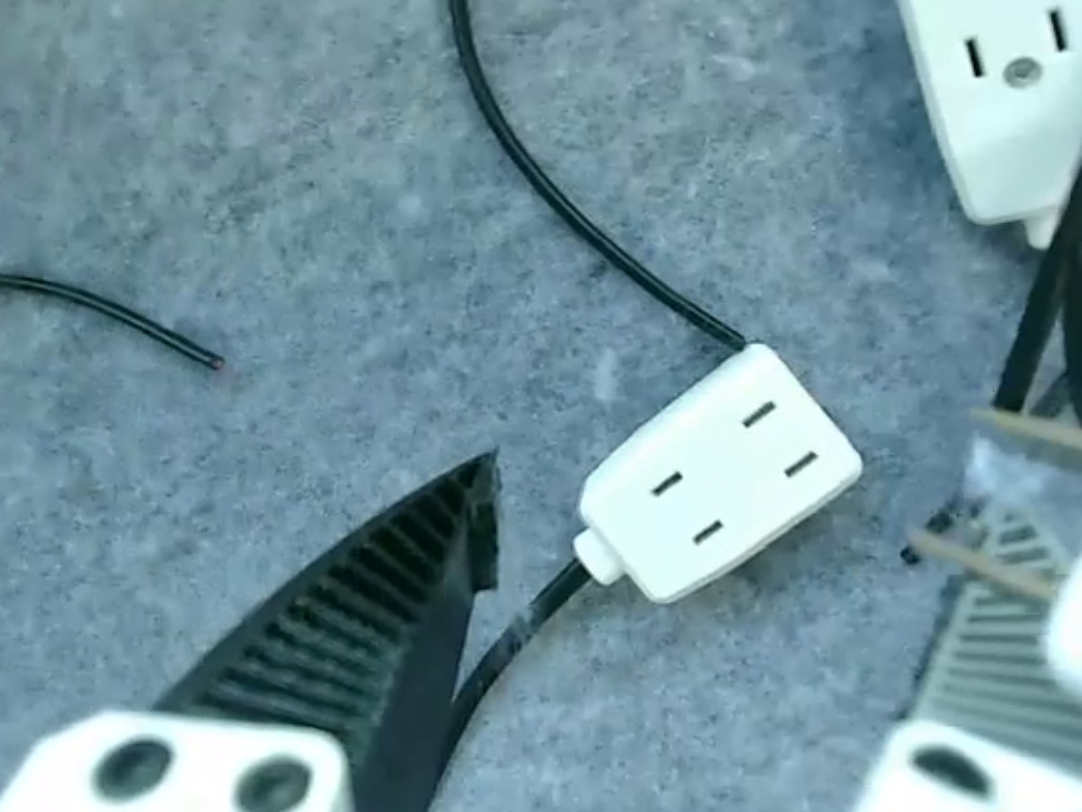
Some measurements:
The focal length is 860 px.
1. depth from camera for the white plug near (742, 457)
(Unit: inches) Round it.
6 inches
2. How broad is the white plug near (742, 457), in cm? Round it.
3 centimeters
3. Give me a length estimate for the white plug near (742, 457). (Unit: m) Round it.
0.05 meters
